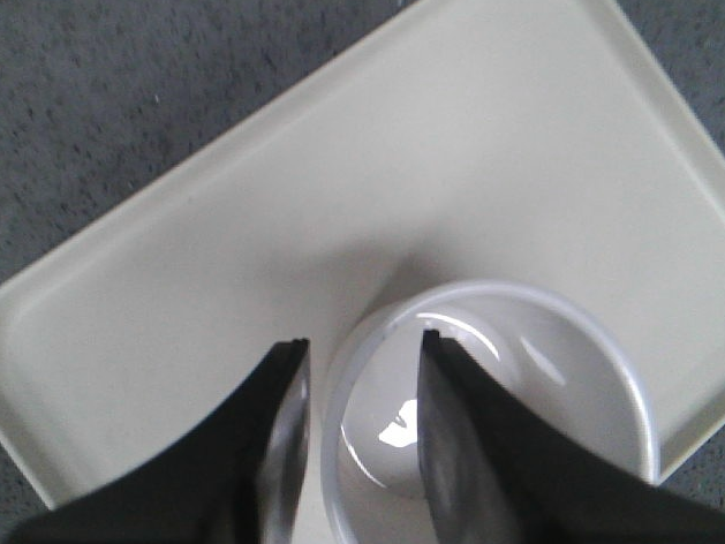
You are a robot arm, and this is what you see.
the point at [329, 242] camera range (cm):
23.9
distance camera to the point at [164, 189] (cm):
22.4
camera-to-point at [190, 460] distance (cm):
7.3
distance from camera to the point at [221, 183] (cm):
23.3
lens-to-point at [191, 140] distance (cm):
23.5
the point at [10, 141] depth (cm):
22.6
